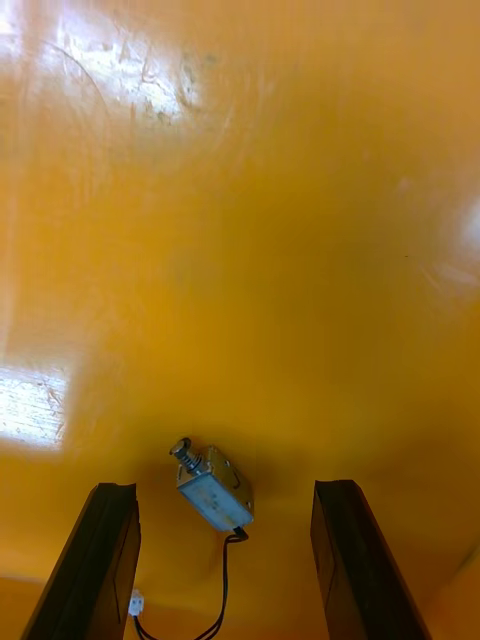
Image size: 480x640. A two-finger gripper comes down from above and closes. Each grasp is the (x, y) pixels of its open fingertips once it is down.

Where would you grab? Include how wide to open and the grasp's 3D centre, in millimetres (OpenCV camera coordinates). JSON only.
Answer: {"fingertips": [[166, 510], [270, 455]], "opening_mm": 35, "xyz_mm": [-4, 48, 108]}

